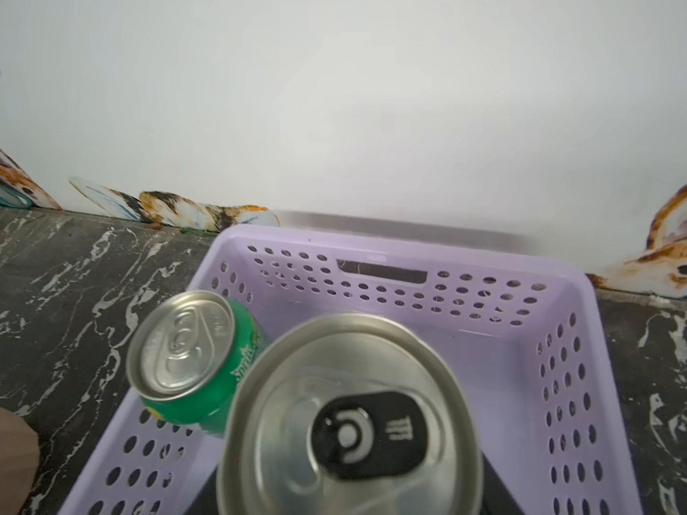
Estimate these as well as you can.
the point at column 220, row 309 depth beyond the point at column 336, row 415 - 0.09 m
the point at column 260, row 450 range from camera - 0.07 m
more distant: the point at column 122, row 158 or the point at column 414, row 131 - the point at column 122, row 158
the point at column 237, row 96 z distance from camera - 0.25 m
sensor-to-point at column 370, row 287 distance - 0.25 m
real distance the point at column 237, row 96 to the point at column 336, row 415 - 0.25 m
